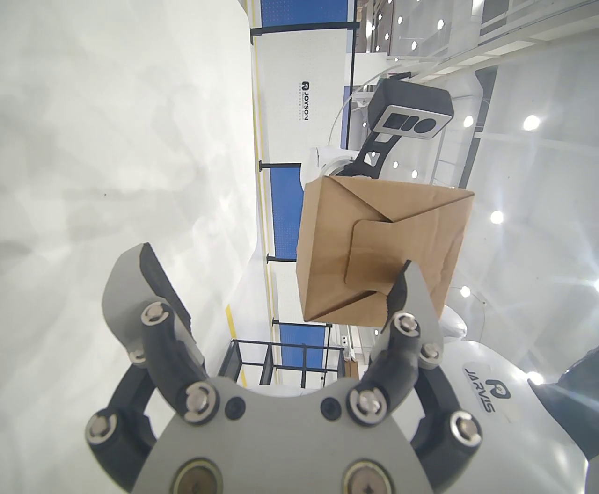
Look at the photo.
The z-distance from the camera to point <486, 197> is 392 centimetres.
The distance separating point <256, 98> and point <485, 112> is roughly 434 centimetres.
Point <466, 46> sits 362 centimetres from the camera.
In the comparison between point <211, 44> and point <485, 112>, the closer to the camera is point <211, 44>.
